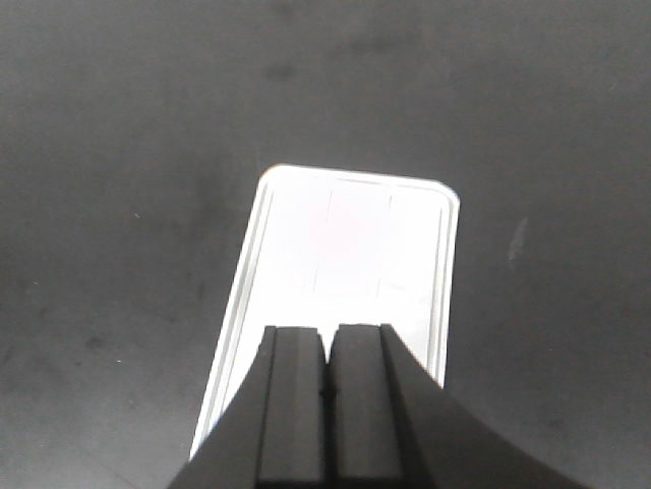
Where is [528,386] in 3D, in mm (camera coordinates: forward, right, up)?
(315, 126, -98)

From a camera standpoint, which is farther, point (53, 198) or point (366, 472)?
point (53, 198)

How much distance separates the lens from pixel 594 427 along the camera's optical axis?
0.301 metres

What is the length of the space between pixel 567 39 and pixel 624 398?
11.41 inches

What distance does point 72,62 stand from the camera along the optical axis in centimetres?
47.9

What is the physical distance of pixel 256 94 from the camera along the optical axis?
43.9 centimetres

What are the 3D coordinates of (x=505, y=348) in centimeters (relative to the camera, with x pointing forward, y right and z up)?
(32.6, 11.6, -7.8)

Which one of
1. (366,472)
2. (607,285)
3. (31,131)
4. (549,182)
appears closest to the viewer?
(366,472)

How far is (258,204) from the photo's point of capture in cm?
38.7

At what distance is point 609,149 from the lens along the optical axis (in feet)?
1.245

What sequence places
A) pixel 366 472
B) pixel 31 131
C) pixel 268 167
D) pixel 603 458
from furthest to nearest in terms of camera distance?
pixel 31 131
pixel 268 167
pixel 603 458
pixel 366 472

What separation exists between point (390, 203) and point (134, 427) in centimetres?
23.1

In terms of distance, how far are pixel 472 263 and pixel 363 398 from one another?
0.921ft

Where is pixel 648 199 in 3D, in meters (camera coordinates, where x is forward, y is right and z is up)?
(0.359, 0.229, 0.021)

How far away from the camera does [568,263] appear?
0.345m

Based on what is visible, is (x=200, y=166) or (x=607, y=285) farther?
(x=200, y=166)

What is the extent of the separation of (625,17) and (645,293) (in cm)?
24.8

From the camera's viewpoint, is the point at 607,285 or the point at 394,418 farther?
the point at 607,285

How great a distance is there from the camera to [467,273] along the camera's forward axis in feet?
1.146

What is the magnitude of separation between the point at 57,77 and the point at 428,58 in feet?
1.112

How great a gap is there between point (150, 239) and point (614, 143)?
0.359m

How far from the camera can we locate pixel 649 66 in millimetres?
407

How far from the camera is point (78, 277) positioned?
1.249 ft
